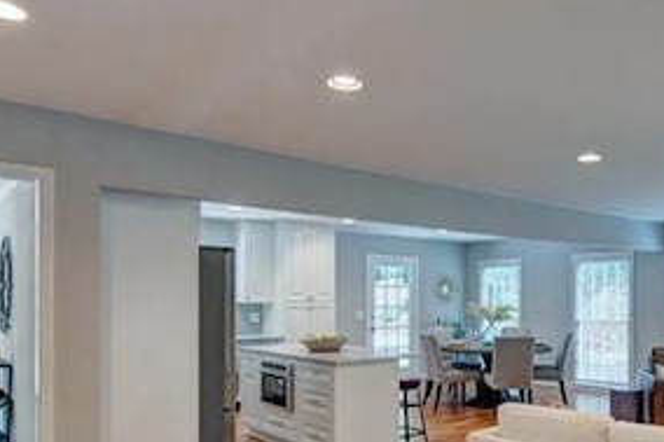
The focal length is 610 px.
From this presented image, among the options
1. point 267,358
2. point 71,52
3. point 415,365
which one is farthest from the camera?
point 415,365

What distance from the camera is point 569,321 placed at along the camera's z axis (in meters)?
8.75

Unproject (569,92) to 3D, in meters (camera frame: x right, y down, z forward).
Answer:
(1.17, -0.63, 2.89)

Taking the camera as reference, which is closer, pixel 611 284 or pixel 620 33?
pixel 620 33

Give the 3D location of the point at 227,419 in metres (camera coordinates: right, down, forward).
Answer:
(-0.69, 1.41, 4.43)

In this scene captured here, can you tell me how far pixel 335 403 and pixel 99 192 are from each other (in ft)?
7.67

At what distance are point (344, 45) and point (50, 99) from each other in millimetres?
1778

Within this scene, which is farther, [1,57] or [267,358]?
[267,358]

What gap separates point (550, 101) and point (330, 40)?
48.0 inches

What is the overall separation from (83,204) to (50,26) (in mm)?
1357

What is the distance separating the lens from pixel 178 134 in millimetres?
4101

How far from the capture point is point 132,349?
4091 mm

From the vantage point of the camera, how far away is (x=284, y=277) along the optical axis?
7.77 m

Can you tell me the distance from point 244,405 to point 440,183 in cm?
342

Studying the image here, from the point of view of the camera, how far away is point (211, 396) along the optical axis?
4.41 metres

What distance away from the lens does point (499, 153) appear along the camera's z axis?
4.14m

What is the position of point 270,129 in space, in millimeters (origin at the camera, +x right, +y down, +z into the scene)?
(-319, -520, 3878)

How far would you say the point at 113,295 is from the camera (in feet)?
13.3

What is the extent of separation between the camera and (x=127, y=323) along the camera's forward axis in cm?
408

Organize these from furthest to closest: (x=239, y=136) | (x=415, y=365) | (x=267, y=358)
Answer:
(x=415, y=365) → (x=267, y=358) → (x=239, y=136)

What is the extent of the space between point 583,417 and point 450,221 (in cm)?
273

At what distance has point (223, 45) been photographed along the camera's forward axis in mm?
2679

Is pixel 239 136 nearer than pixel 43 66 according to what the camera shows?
No
